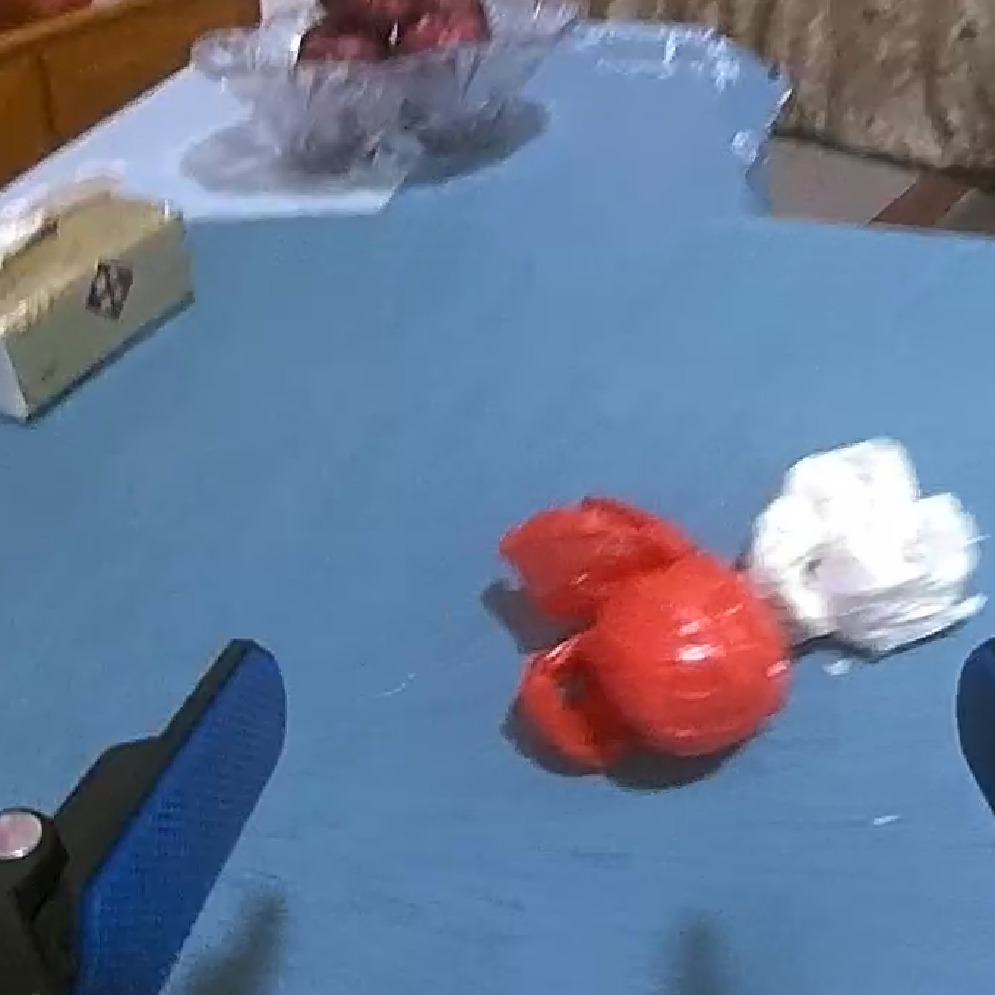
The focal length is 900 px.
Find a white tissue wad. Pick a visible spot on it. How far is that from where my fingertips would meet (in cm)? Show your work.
Where the fingertips would meet: at (622, 649), depth ≈ 13.1 cm
White tissue wad: at (864, 561), depth ≈ 23.1 cm
Ahead = object depth - fingertip depth = 23.1 - 13.1 = 10.0 cm
Right of the fingertips ≈ 6.4 cm
Down from the fingertips ≈ 0.4 cm
Distance = sqrt(ahead^2 + right^2 + down^2) = sqrt(10.0^2 + 6.4^2 + 0.4^2) = 11.9 cm
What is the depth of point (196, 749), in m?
0.086
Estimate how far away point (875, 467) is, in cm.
25.2
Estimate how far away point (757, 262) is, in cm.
42.3
